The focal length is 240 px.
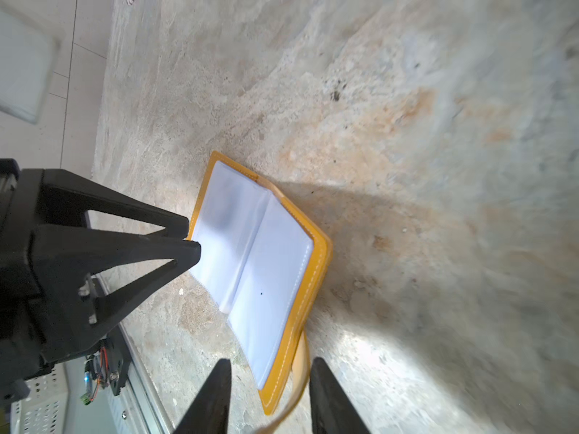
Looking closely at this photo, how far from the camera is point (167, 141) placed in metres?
0.284

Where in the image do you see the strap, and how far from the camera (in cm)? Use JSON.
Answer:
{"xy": [301, 364], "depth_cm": 14.4}

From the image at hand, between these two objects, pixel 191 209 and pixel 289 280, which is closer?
pixel 289 280

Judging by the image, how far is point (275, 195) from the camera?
0.548ft

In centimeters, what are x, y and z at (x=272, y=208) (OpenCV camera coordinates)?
(-1.3, -0.5, 16.6)

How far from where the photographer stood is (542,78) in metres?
0.102

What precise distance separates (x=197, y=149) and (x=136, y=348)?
266mm

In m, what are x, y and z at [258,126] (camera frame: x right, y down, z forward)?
(-0.026, -0.065, 0.191)

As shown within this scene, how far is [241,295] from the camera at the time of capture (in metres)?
0.178

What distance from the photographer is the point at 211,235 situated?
209 millimetres

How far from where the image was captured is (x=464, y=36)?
0.383 ft

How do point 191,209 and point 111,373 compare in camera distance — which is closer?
point 191,209

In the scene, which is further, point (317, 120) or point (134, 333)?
point (134, 333)

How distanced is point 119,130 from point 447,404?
50.4 cm

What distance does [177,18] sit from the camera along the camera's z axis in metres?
0.283

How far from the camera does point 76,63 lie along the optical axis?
0.464 metres

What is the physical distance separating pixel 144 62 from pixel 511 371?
46.1cm

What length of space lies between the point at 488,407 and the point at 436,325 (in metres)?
0.031
